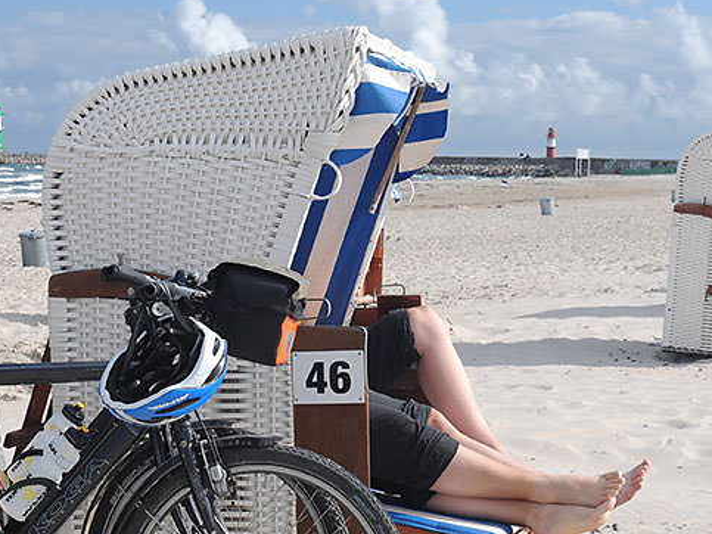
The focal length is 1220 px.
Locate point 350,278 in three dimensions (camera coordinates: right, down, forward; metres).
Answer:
(-0.02, 0.04, 4.01)

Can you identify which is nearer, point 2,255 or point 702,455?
point 702,455

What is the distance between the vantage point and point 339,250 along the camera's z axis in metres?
3.90

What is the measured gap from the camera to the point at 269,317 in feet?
9.76

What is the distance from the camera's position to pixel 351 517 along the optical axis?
116 inches

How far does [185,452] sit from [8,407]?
446 cm

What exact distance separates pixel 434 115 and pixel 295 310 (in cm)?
129

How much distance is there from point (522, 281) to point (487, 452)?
11.0 metres

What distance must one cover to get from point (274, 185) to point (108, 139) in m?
0.56

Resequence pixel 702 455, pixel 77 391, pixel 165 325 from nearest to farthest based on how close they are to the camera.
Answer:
pixel 165 325, pixel 77 391, pixel 702 455

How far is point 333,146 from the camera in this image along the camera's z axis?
11.1 ft

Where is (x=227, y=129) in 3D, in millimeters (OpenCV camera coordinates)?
(-368, -394, 3500)

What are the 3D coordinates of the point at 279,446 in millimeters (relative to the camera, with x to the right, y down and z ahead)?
(-186, 435, 2940)

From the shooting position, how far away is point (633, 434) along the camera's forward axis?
20.9 ft

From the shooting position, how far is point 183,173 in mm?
3498

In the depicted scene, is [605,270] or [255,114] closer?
[255,114]

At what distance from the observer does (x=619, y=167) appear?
80.4 meters

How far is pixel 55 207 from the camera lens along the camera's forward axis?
360cm

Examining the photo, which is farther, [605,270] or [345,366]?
[605,270]

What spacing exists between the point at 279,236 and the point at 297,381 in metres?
0.41

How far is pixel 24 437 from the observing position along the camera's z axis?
13.1ft

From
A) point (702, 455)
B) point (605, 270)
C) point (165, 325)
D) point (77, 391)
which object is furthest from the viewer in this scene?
point (605, 270)

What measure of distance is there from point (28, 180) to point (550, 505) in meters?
49.7
